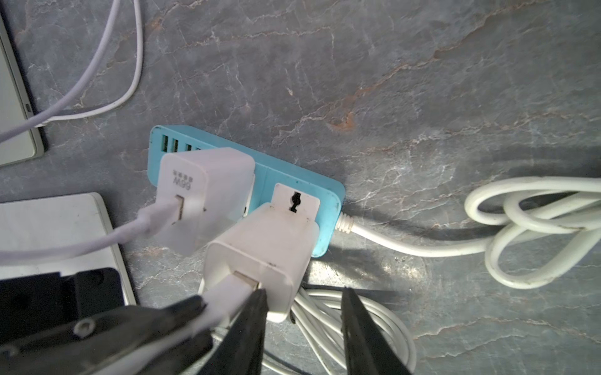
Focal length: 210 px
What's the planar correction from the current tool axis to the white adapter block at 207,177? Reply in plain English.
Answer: The offset is 46 millimeters to the left and 45 millimeters up.
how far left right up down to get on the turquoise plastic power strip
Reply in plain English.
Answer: You'd go 94 millimeters to the left and 46 millimeters up.
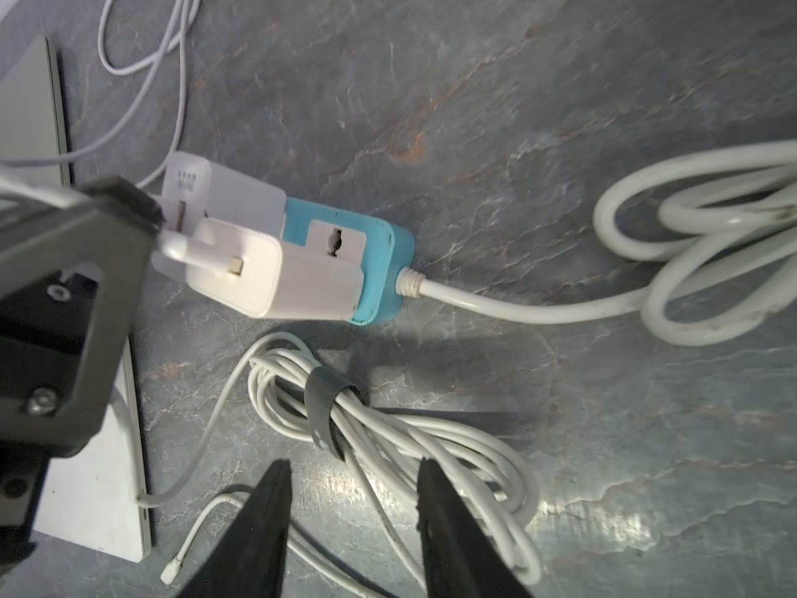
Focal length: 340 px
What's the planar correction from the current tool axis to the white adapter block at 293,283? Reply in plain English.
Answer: The offset is 20 millimeters to the left and 38 millimeters up.
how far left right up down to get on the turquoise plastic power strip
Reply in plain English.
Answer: You'd go 17 millimeters to the right and 38 millimeters up.
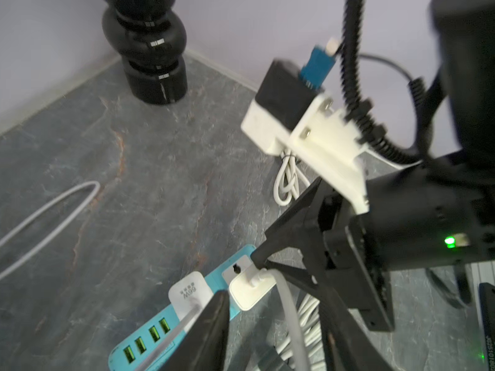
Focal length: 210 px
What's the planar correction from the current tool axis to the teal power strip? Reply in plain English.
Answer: The offset is 122 millimeters to the left and 119 millimeters down.
